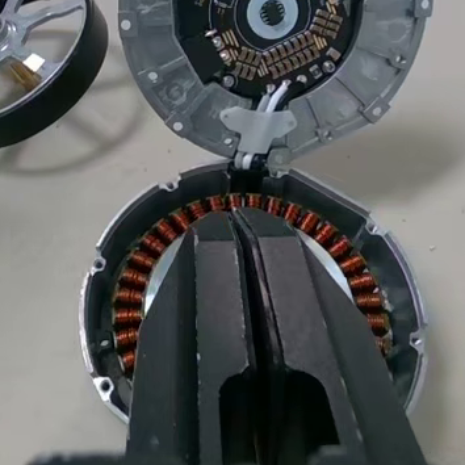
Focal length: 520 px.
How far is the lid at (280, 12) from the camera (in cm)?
15.6
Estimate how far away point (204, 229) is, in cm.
8.6
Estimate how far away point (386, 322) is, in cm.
14.3
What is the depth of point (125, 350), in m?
0.140
